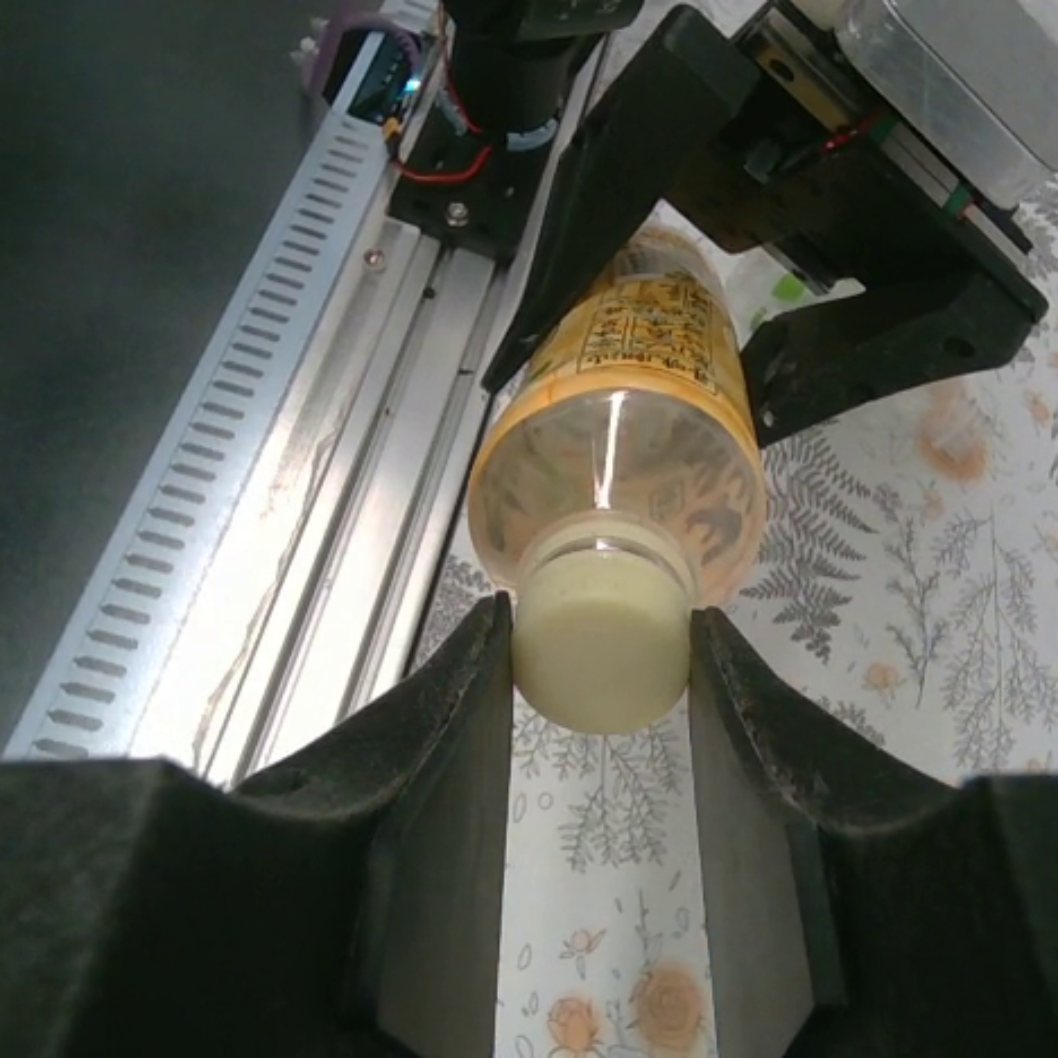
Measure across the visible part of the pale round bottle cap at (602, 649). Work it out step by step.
Physical span ≈ 3.1 cm
Edges: (602, 550), (602, 733)
Apparent span = 733 − 550 = 183 px
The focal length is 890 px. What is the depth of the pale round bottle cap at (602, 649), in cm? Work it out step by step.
Depth = focal length × physical span ÷ apparent span = 890 × 3.1 ÷ 183 = 15.1 cm
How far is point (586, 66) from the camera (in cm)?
55.0
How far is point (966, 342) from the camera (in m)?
0.206
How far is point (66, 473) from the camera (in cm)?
36.8
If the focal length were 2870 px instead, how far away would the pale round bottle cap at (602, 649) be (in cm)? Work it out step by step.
Depth = focal length × physical span ÷ apparent span = 2870 × 3.1 ÷ 183 = 48.6 cm
